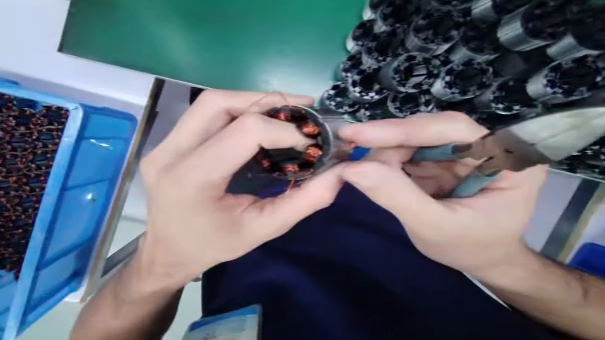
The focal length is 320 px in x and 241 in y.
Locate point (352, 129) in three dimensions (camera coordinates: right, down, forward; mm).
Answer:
(21, -23, 138)

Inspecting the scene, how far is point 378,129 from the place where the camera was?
0.14 m

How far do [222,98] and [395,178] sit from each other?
96 millimetres

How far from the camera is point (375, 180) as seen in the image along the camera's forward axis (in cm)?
14.6

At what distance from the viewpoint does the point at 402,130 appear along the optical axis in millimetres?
138

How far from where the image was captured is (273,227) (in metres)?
0.17

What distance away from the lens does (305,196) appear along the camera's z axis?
0.17 m

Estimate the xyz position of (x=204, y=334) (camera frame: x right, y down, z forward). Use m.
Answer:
(-0.076, 0.169, 0.233)

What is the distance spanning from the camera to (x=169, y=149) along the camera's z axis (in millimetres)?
148

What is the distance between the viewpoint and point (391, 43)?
14.80 inches

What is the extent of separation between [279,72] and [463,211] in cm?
38.0

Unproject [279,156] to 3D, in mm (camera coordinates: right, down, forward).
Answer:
(-13, -9, 170)

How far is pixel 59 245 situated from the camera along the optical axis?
16.94 inches

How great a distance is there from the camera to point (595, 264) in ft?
2.03
